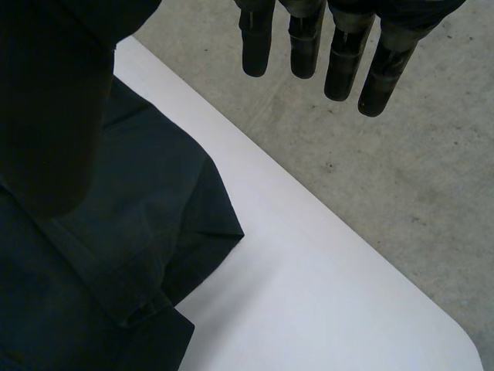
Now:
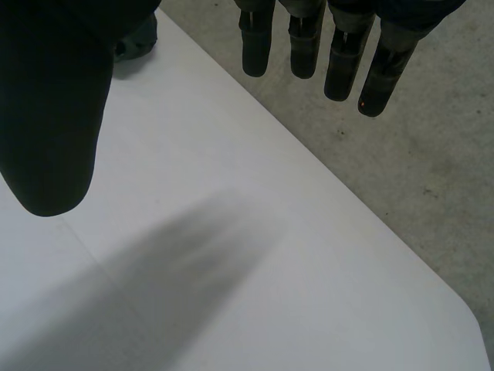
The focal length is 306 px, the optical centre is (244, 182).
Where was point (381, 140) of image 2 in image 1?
[368, 171]
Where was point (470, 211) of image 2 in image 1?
[458, 237]
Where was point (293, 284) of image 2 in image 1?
[288, 322]
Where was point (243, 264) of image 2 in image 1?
[238, 305]
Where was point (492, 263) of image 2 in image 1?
[484, 288]
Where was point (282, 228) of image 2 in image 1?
[275, 265]
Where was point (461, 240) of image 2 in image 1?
[453, 266]
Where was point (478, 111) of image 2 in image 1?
[455, 143]
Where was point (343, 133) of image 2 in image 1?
[331, 165]
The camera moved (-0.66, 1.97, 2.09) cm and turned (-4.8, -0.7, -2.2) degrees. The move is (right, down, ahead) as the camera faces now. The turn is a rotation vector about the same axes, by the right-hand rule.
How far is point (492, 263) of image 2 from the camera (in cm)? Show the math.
Same point in image 1: (484, 288)
Lens distortion: small
Corrected for the turn = (484, 288) rotated by (4.8, 0.7, 2.2) degrees = (480, 270)
Disparity in x = 480 − 492 = -12 px
Pixels from centre = 480 − 244 = 236 px
Depth = (focal length × move right − pixels from centre × move ahead) / disparity = (306 × (-0.66) − 236 × 2.09) / (-12) = (-201.96 − 493.24) / (-12) = -695.2 / (-12) = 57.9 cm
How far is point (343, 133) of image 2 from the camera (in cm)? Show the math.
Same point in image 1: (331, 165)
Lens distortion: small
Corrected for the turn = (331, 165) rotated by (4.8, 0.7, 2.2) degrees = (337, 142)
Disparity in y = 142 − 133 = 9 px, too small to triangulate
Estimated depth ≈ 65.3 cm
